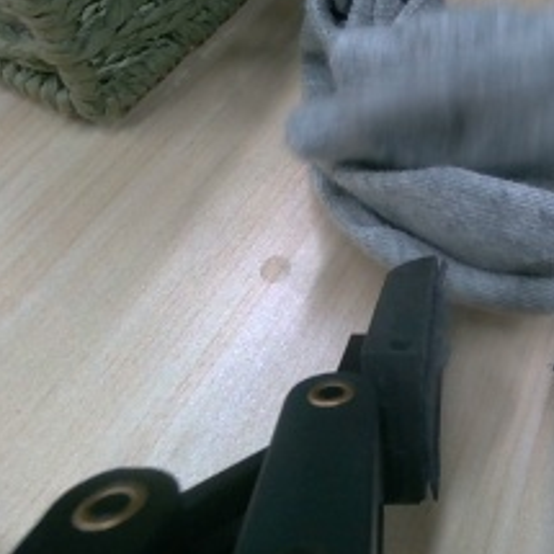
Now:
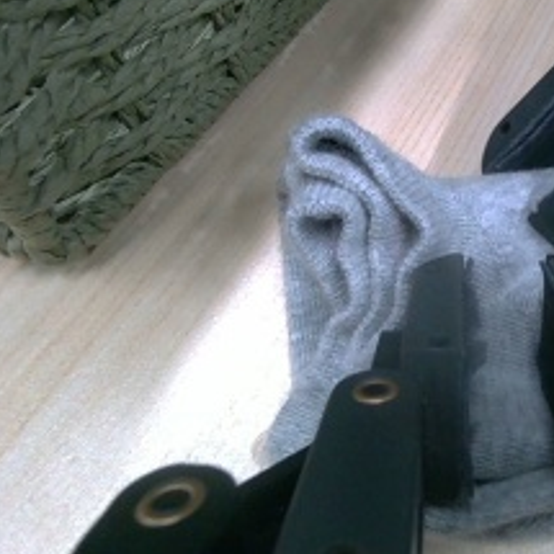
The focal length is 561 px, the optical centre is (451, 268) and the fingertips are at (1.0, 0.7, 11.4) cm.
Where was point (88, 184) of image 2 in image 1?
[123, 53]
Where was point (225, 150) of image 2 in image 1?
[238, 42]
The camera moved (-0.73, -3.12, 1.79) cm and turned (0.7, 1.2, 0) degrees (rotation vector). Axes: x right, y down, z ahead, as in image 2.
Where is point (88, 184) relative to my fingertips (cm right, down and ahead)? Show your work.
In image 1: (123, 53)
Lens distortion: small
Corrected for the turn = (123, 53) rotated by (-0.7, -1.2, 0) degrees = (109, 58)
Disparity in y = 58 - 184 = -126 px
Pixels from centre = 58 - 268 = -210 px
Depth = (focal length * move down - pixels from centre * move ahead) / disparity = (561 * (-3.12) - (-210) * 1.79) / (-126) = (-1750.32 - (-375.9)) / (-126) = -1374.42 / (-126) = 10.9 cm
Right of the camera = (x - centre x) * depth / focal length = (88 - 451) * 10.9 / 561 = -7.1 cm
Down from the camera = (y - centre y) * depth / focal length = (184 - 268) * 10.9 / 561 = -1.6 cm
Offset = (right, down, depth) - fingertips = (-7.1, -1.6, 10.9) - (1.0, 0.7, 11.4) = (-8.1, -2.3, -0.5) cm
Between the fingers? no
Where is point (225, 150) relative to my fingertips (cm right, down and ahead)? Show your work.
In image 1: (238, 42)
Lens distortion: small
Corrected for the turn = (238, 42) rotated by (-0.7, -1.2, 0) degrees = (226, 48)
Disparity in y = 48 - 150 = -102 px
Pixels from centre = 48 - 268 = -220 px
Depth = (focal length * move down - pixels from centre * move ahead) / disparity = (561 * (-3.12) - (-220) * 1.79) / (-102) = (-1750.32 - (-393.8)) / (-102) = -1356.52 / (-102) = 13.3 cm
Right of the camera = (x - centre x) * depth / focal length = (225 - 451) * 13.3 / 561 = -5.4 cm
Down from the camera = (y - centre y) * depth / focal length = (150 - 268) * 13.3 / 561 = -2.8 cm
Offset = (right, down, depth) - fingertips = (-5.4, -2.8, 13.3) - (1.0, 0.7, 11.4) = (-6.4, -3.5, 1.9) cm
Between the fingers? no
